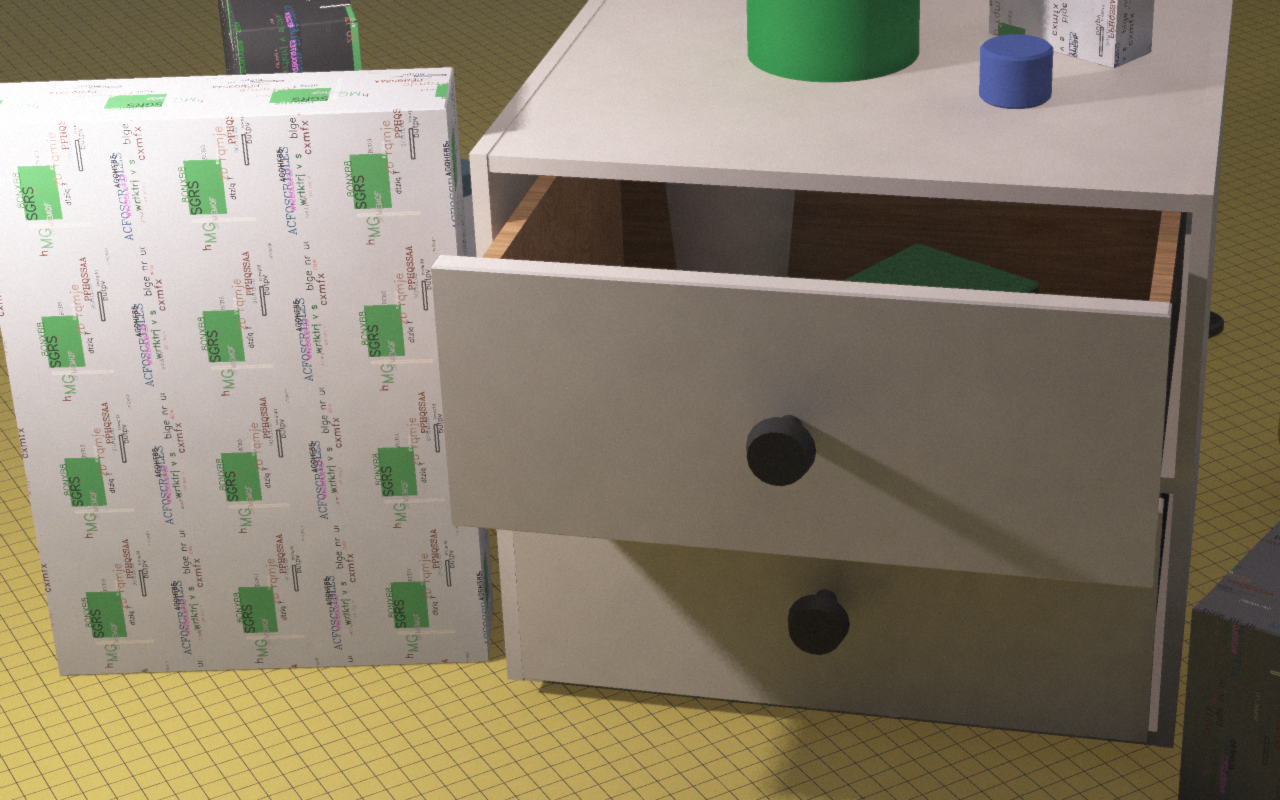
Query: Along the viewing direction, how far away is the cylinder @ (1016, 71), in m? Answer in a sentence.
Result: I'd estimate 1.11 m.
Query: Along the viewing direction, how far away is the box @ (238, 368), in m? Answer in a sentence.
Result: I'd estimate 1.16 m.
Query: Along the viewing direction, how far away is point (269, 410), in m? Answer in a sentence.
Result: I'd estimate 1.17 m.
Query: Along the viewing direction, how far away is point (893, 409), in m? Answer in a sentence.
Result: I'd estimate 1.00 m.
